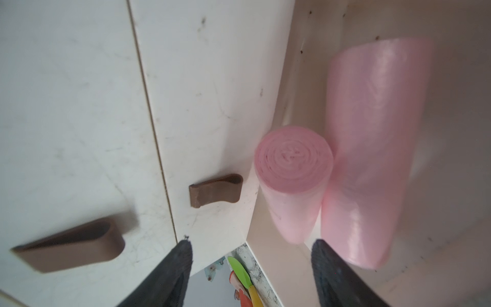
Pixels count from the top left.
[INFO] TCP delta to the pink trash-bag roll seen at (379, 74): Right by 6.8 cm, up by 8.2 cm, forward by 3.5 cm.
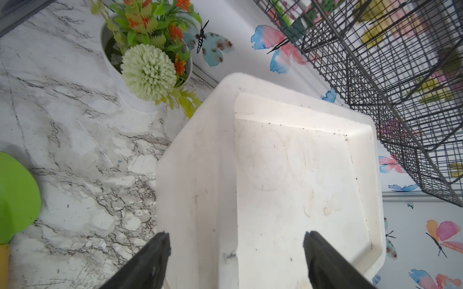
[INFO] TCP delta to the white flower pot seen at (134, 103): Left by 18.7 cm, up by 1.9 cm, forward by 24.5 cm.
